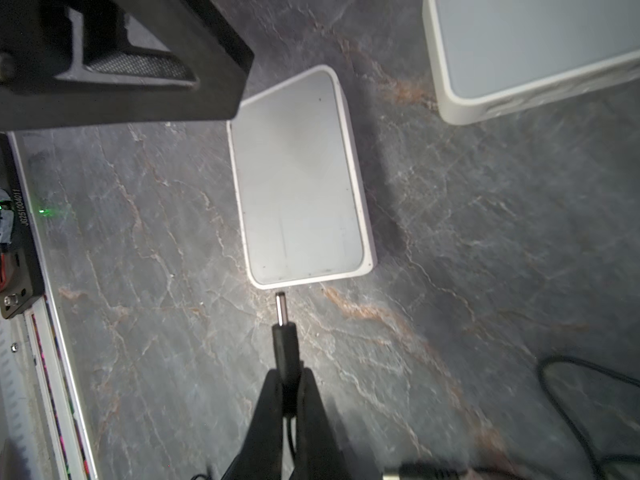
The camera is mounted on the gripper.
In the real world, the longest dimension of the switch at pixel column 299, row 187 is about 0.105 m.
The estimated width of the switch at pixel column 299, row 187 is 0.072 m.
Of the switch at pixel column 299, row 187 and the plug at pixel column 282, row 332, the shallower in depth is the plug.
